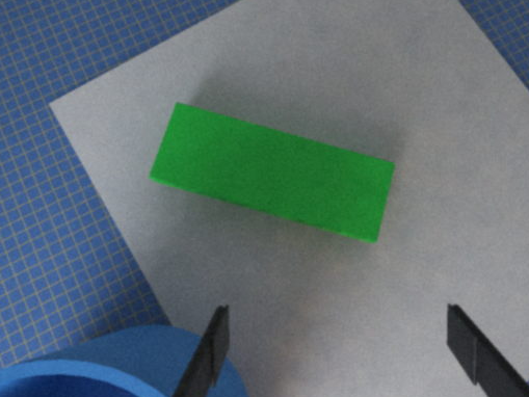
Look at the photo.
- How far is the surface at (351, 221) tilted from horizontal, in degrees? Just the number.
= 0
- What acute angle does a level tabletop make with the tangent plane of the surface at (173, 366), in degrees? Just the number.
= 88
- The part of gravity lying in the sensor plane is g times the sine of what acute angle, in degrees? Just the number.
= 8
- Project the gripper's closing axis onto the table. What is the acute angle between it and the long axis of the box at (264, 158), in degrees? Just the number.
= 16
